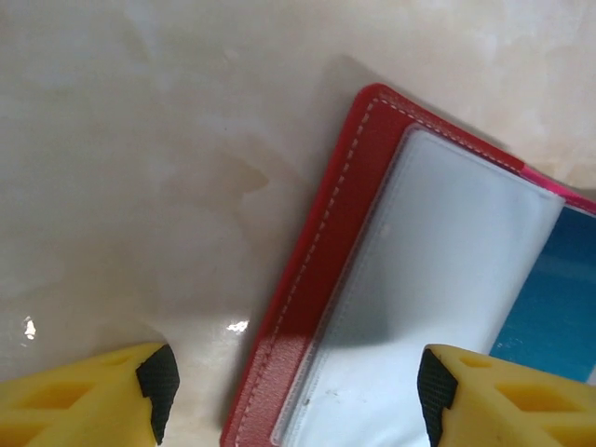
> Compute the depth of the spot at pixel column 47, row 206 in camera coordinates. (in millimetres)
75 millimetres
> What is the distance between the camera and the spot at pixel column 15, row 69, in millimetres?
67 millimetres
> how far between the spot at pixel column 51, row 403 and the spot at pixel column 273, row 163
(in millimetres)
67 millimetres
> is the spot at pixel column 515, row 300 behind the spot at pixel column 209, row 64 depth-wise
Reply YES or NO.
YES
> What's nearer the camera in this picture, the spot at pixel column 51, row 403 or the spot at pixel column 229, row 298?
the spot at pixel column 51, row 403
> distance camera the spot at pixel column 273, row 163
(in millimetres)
87 millimetres
